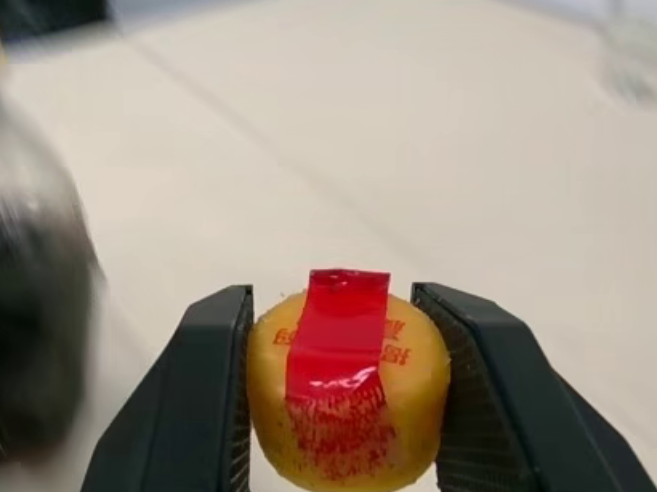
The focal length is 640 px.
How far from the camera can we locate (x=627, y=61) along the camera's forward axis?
1.707 ft

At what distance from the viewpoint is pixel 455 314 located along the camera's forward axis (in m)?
0.086

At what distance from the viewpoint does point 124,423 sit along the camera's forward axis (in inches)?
2.59

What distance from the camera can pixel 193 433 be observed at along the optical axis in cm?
6.3

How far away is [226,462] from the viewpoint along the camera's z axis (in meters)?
0.061

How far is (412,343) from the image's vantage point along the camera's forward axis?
82mm

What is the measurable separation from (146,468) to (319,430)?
0.076ft

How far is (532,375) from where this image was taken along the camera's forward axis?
0.240 feet

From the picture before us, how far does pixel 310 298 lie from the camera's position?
0.294 ft

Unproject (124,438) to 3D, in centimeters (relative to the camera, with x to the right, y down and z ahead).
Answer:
(-2.1, 2.0, 6.4)

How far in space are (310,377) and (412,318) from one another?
0.018 meters

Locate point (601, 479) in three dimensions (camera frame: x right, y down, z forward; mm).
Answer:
(26, 22, 63)

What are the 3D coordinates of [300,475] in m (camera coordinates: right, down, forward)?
(-0.004, 0.030, 0.082)

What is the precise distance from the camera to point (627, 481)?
64 mm
